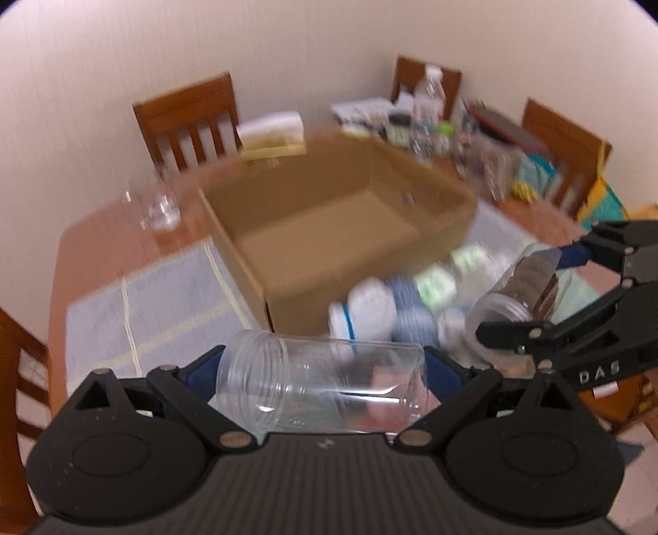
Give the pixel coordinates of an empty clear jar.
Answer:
[329,387]

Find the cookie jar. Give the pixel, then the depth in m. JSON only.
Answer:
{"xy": [513, 300], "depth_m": 0.172}

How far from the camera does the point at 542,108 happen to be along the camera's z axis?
31.30 inches

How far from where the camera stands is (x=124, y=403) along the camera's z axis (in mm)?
66

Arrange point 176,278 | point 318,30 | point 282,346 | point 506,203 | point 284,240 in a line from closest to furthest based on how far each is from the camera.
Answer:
point 282,346 → point 176,278 → point 284,240 → point 506,203 → point 318,30

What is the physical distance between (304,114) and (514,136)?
3.550 feet

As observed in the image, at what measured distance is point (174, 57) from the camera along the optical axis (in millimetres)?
791

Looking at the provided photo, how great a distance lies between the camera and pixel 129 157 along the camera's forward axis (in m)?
0.925

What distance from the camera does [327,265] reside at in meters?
0.416

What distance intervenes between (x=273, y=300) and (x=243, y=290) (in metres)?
0.099

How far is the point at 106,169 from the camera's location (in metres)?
0.889

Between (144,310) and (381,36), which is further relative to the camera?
(381,36)

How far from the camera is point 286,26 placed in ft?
3.050

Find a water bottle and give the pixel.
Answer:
(428, 110)

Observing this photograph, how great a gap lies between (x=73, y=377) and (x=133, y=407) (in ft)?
1.218

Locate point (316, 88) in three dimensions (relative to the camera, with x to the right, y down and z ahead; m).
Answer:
(-0.043, -0.856, 1.203)

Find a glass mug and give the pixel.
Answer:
(159, 206)

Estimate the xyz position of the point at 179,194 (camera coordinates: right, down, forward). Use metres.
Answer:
(-0.304, -0.173, 0.572)

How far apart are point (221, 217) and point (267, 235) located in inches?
3.13

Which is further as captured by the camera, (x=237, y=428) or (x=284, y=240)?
(x=284, y=240)

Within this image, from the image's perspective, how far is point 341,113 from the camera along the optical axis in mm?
1151

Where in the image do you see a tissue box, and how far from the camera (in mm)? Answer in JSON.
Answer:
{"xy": [271, 136], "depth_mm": 546}
